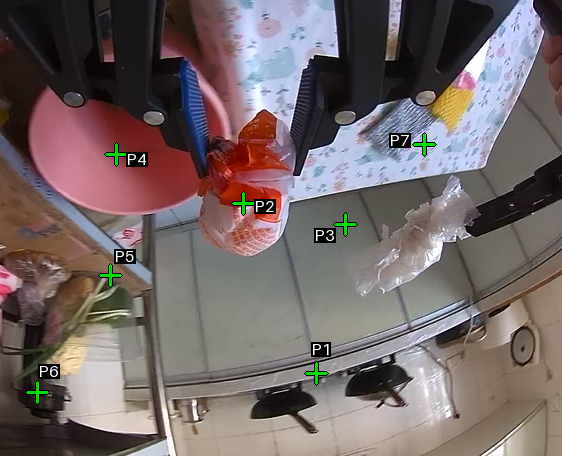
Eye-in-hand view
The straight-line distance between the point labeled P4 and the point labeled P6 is 19.5 inches.
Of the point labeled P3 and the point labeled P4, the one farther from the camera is the point labeled P3.
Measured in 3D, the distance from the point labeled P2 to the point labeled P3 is 43.4 inches.
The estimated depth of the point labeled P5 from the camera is 17.7 inches.
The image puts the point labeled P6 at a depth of 11.9 inches.
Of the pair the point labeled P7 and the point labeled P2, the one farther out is the point labeled P7.
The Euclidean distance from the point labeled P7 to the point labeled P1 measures 31.8 inches.
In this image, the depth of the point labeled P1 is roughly 34.3 inches.
